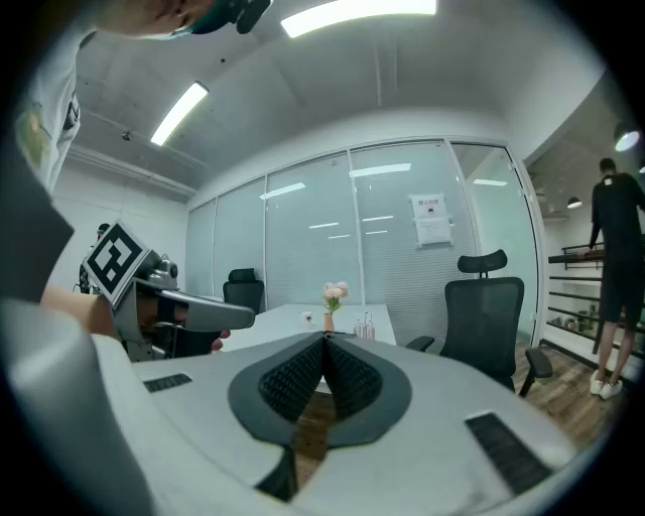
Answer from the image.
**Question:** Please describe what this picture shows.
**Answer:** The picture is a wide-angle view of an office with white desks, black chairs, flowers in a vase, a glass partition, and a person in dark clothing standing on the right, with a dark gripper in the foreground.

**Question:** Depth check: is pixel (x=315, y=242) in front of pixel (x=269, y=125) from the camera's point of view? Yes or no?
**Answer:** Yes

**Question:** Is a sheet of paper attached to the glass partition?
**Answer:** Yes, one is attached.

**Question:** Are the camera and pixel (x=264, y=144) less than 4.8 metres apart? Yes or no?
**Answer:** Yes

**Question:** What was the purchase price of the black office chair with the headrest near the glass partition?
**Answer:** The photo cannot show that.

**Question:** What is the depth value of the table seen at (x=279, y=325), in metres? No need to be exact. Tell me briefly.
**Answer:** 1.0 metres or so.

